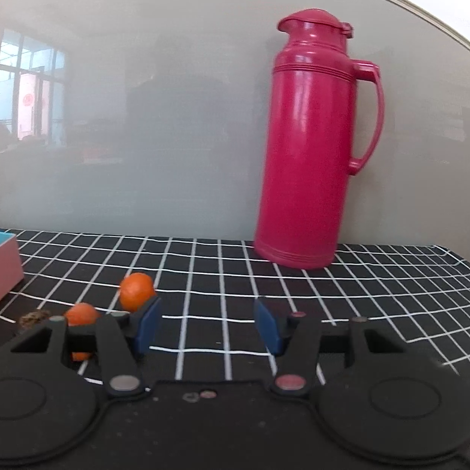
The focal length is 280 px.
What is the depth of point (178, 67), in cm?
40.8
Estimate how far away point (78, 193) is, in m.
0.48
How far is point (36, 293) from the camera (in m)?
0.28
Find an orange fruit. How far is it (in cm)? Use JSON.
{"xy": [136, 288], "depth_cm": 26.1}
